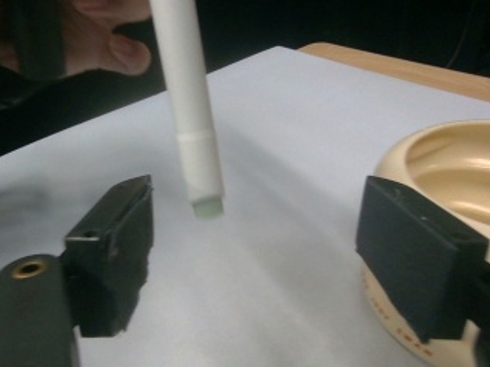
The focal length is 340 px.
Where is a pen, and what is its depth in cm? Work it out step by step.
Pixel: (185, 97)
Edge pixels: (173, 108), (208, 102)
Apparent span = sqrt((208 - 173)^2 + (108 - 102)^2) = 36 px
Actual span: about 1.1 cm
Depth = focal length * actual span / apparent span = 340 * 1.1 / 36 = 10.4 cm
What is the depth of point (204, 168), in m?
0.101
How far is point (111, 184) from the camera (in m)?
0.366
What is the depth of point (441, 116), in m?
0.351
